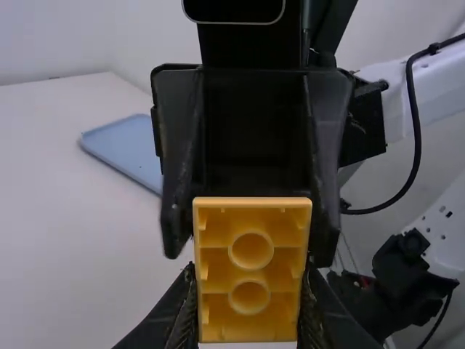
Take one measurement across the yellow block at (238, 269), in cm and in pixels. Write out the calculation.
Actual size ~ 3.0 cm
Edges: (195, 269), (304, 269)
Size in pixels = 304 - 195 = 109 px
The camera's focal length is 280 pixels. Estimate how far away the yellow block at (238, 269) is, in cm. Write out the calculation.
Distance from the camera = focal length * actual size / size in pixels = 280 * 3.0 / 109 = 7.7 cm
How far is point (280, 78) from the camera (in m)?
0.13
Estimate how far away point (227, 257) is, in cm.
7.9
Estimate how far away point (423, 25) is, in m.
0.74
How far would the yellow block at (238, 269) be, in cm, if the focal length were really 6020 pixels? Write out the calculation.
Distance from the camera = focal length * actual size / size in pixels = 6020 * 3.0 / 109 = 165.7 cm
